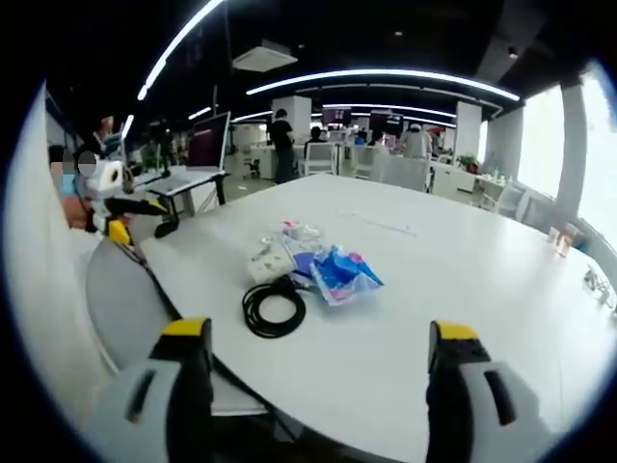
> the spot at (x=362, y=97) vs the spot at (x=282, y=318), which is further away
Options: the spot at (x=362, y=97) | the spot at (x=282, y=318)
the spot at (x=362, y=97)
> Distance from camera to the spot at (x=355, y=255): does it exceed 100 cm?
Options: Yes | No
No
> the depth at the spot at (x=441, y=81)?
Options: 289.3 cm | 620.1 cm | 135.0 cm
289.3 cm
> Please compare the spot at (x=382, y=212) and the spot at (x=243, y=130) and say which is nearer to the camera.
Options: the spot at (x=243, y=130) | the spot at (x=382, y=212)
the spot at (x=382, y=212)
